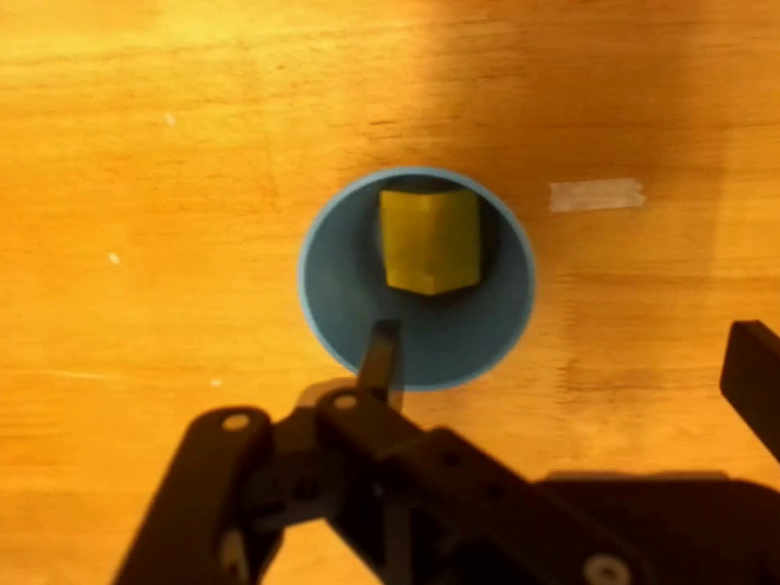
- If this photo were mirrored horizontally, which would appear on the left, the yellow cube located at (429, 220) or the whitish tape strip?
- The whitish tape strip
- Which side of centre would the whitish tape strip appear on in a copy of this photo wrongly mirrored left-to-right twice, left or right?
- Right
